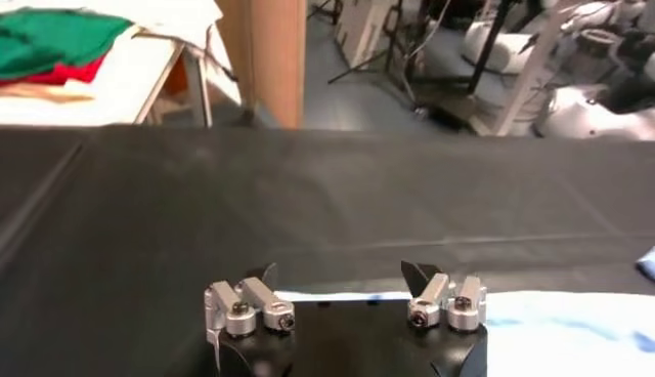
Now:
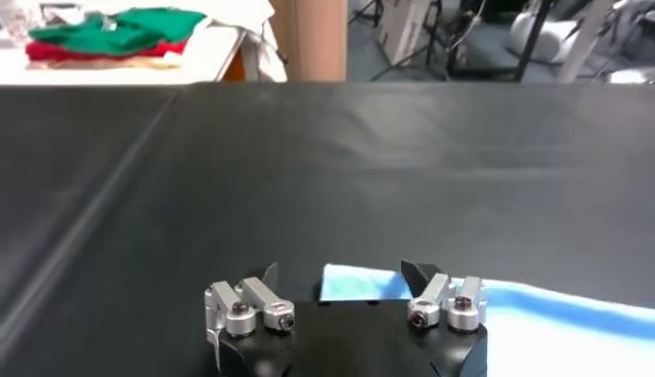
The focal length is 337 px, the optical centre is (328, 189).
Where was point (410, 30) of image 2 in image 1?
[370, 31]
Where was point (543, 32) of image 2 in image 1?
[496, 43]
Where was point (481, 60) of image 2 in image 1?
[438, 67]
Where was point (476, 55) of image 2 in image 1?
[433, 61]
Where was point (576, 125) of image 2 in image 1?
[570, 201]
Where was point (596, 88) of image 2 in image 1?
[581, 147]
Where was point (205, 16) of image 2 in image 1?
[129, 24]
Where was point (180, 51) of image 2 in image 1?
[88, 78]
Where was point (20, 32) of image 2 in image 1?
out of view
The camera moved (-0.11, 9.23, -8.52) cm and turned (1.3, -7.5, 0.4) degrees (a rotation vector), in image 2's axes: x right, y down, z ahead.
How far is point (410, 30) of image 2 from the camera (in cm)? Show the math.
In image 1: (370, 31)
Lens distortion: small
Corrected for the turn = (370, 31) rotated by (-1.3, 7.5, -0.4) degrees = (414, 36)
Shift in y = 36 - 30 = 6 px, too small to triangulate
Depth ~ 224.3 cm
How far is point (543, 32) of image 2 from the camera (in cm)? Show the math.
In image 1: (496, 43)
Lens distortion: small
Corrected for the turn = (496, 43) rotated by (-1.3, 7.5, -0.4) degrees = (552, 40)
Shift in x = 552 - 543 = 9 px, too small to triangulate
Depth ~ 234.7 cm
